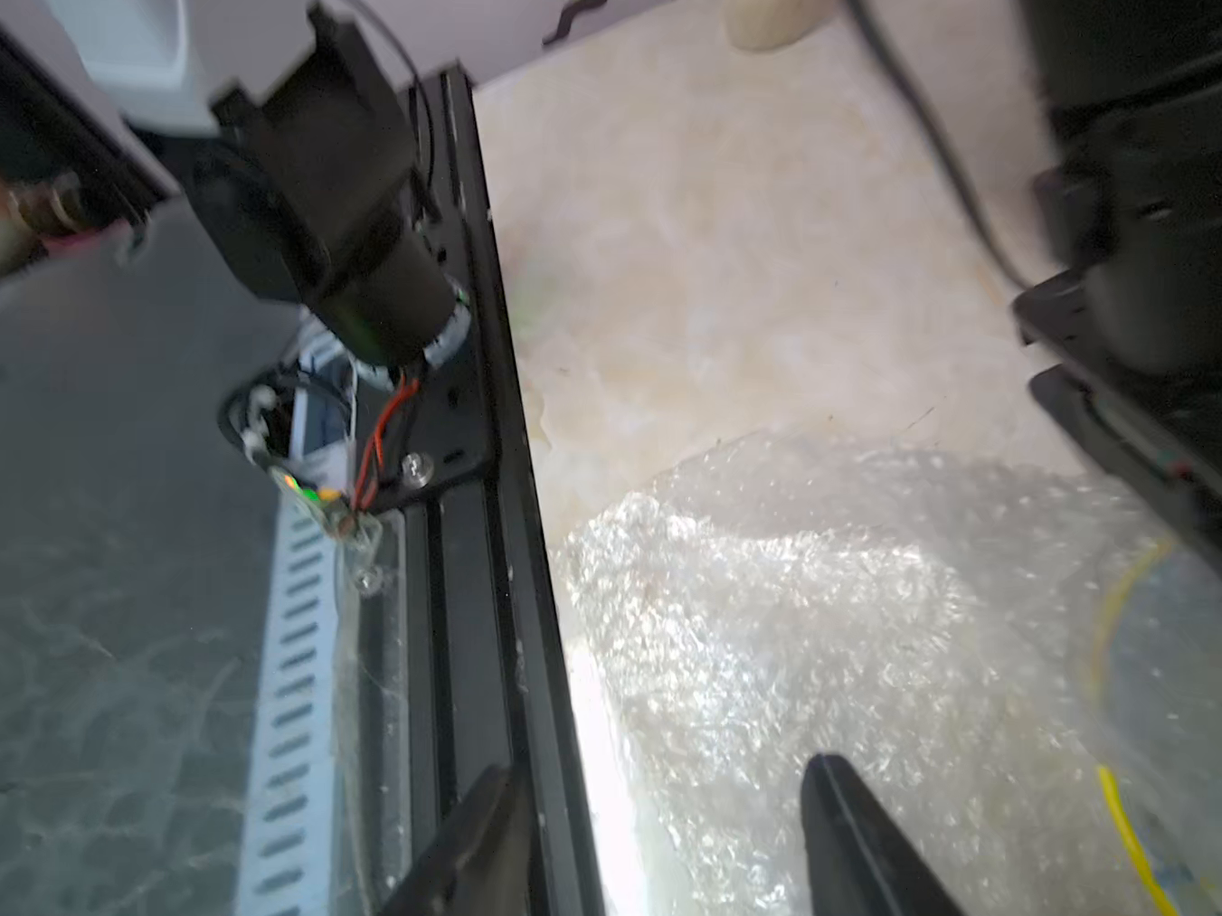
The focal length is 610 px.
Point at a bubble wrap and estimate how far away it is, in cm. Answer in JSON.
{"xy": [816, 594], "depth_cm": 22.9}
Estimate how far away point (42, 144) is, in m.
0.581
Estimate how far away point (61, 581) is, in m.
0.343
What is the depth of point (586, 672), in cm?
23.8
